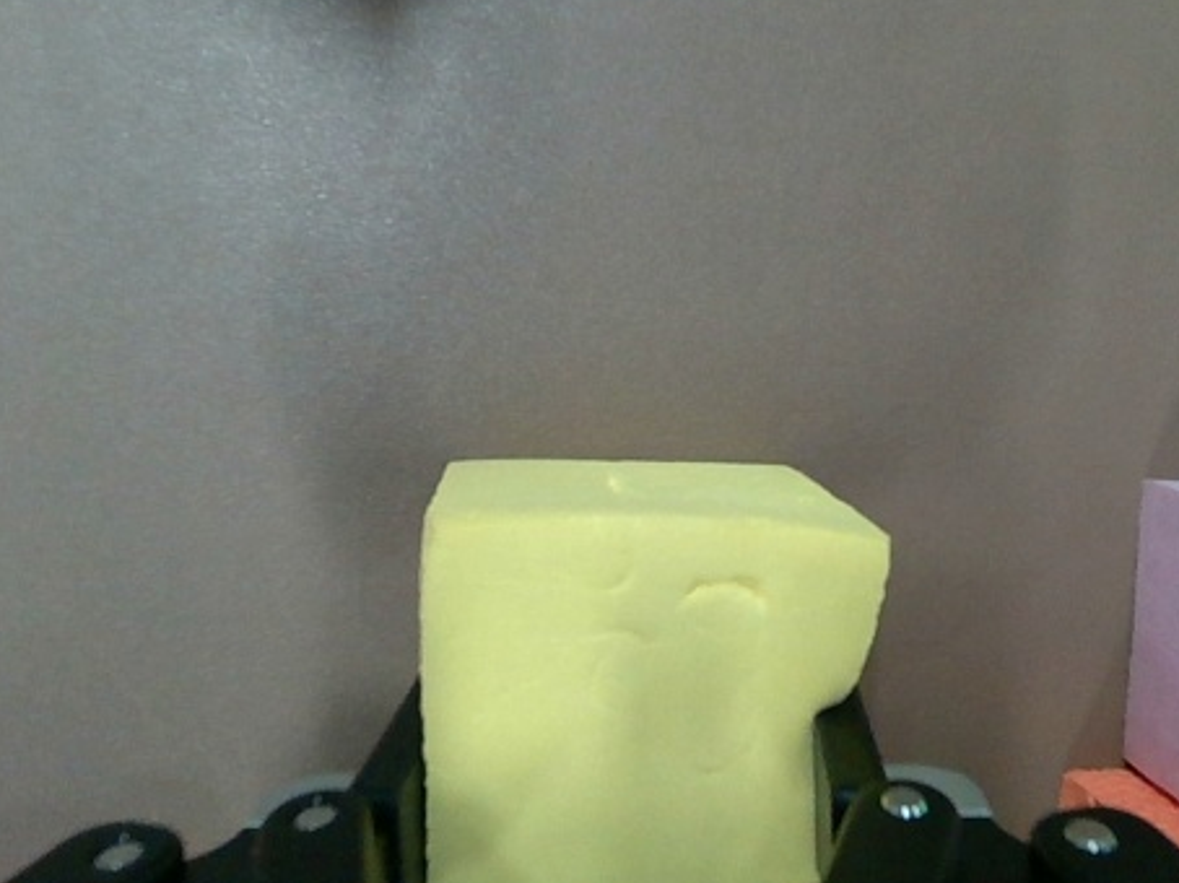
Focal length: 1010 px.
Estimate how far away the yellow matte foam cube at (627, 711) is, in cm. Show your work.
Actual size ~ 5.2 cm
Edges: (424, 711), (819, 711)
Size in the image = 819 - 424 = 395 px
Depth = focal length * actual size / size in the image = 1010 * 5.2 / 395 = 13.3 cm
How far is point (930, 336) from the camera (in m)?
0.20
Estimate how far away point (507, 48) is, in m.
0.18
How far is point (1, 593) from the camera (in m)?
0.17
